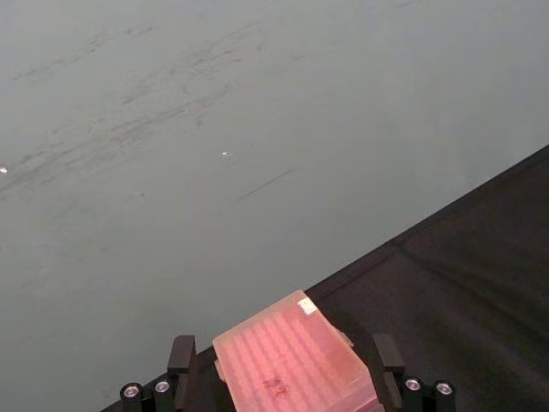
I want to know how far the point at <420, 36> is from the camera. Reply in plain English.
I'd say 784 millimeters.

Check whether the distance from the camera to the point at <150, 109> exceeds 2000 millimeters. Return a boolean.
False

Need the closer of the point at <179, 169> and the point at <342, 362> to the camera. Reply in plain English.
That's the point at <342, 362>.

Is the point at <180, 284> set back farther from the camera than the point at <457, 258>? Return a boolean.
True

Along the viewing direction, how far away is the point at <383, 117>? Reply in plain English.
803 millimeters, roughly.

